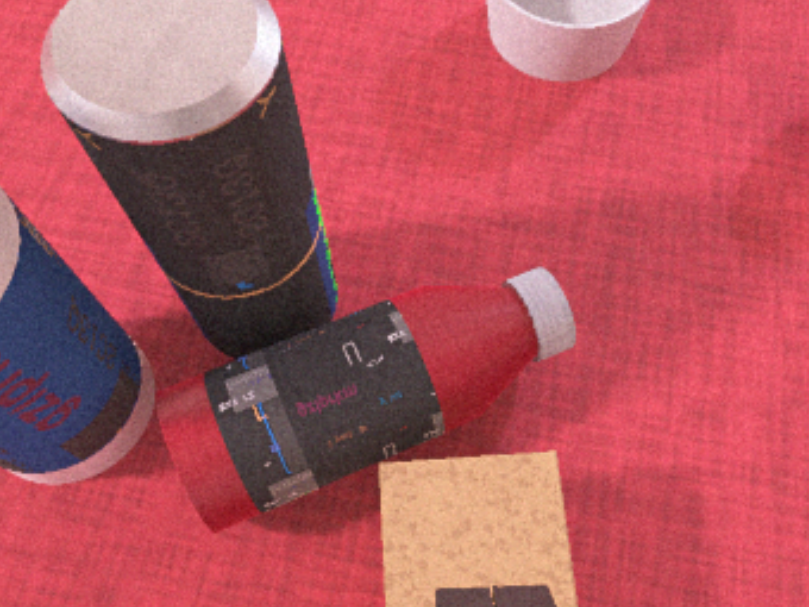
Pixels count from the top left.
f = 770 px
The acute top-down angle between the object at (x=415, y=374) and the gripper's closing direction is 23°.
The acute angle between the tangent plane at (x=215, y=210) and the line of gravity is 0°.
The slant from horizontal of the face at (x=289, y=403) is 10°.
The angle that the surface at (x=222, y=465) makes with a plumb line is 58°.
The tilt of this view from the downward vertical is 26°.
